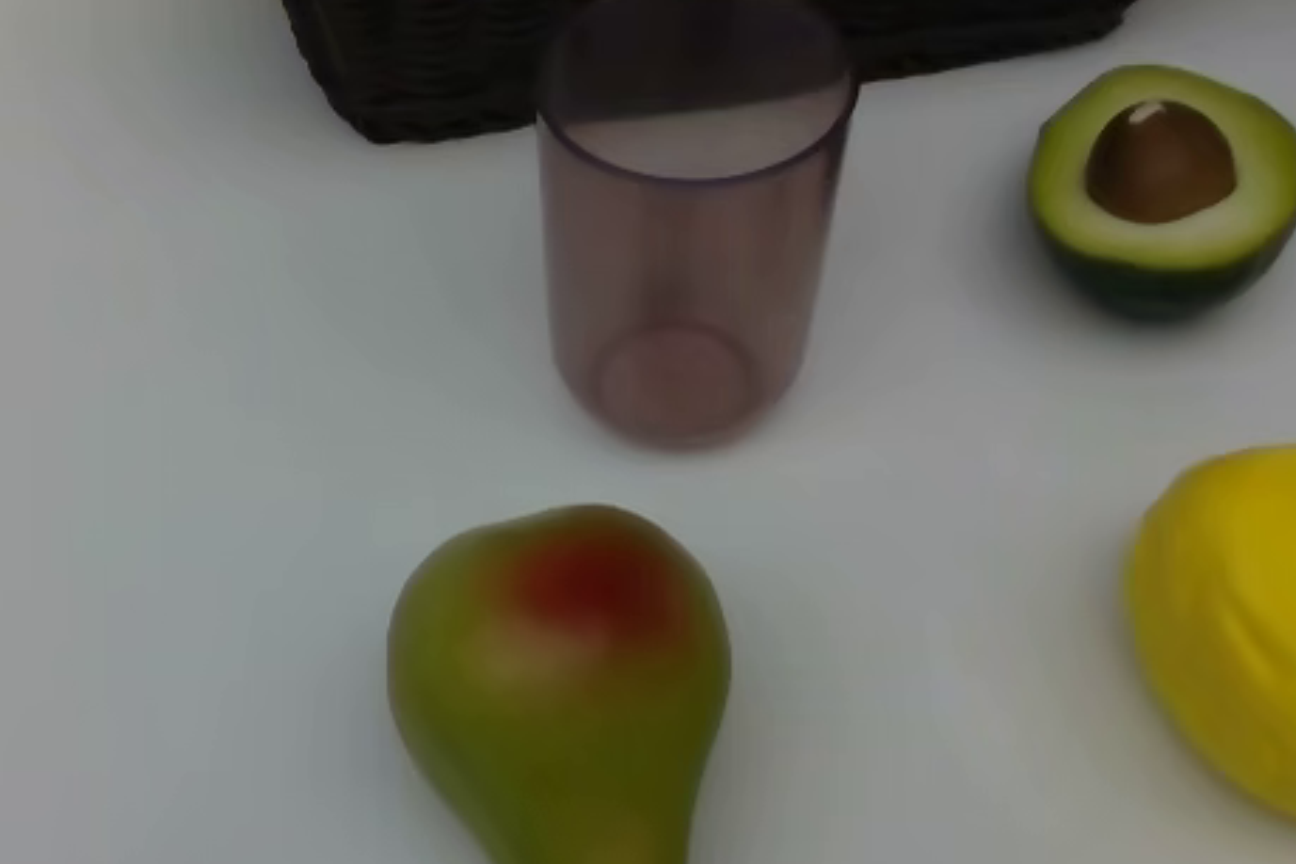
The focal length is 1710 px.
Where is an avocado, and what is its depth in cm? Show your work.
Location: (1167, 182)
Opposite edges: (1072, 279), (1254, 97)
Span in pixels = sqrt((1254 - 1072)^2 + (279 - 97)^2) = 257 px
True span: about 6.3 cm
Distance = focal length * true span / span in pixels = 1710 * 6.3 / 257 = 41.9 cm
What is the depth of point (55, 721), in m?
0.398
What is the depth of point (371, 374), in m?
0.457
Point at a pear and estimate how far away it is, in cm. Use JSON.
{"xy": [560, 718], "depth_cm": 33.3}
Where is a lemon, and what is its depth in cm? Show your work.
Location: (1238, 614)
Opposite edges: (1219, 458), (1219, 775)
Span in pixels = 775 - 458 = 317 px
True span: about 6.7 cm
Distance = focal length * true span / span in pixels = 1710 * 6.7 / 317 = 36.1 cm
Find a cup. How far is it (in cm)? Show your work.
Location: (696, 207)
Opposite edges: (541, 181), (826, 239)
Span in pixels = sqrt((826 - 541)^2 + (239 - 181)^2) = 291 px
True span: about 6.6 cm
Distance = focal length * true span / span in pixels = 1710 * 6.6 / 291 = 38.8 cm
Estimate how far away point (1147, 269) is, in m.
0.418
